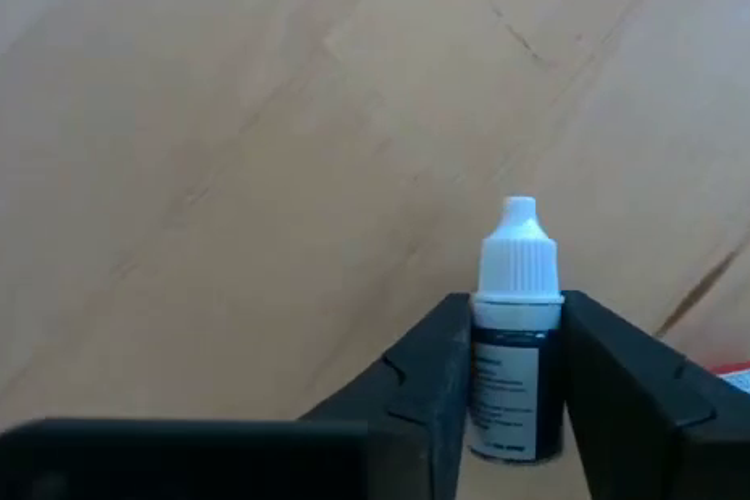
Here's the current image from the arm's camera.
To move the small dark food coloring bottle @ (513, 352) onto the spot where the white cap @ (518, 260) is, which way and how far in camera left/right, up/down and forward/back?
right 2 mm, up 16 mm, forward 5 mm
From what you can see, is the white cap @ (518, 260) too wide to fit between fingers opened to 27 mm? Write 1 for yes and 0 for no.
0
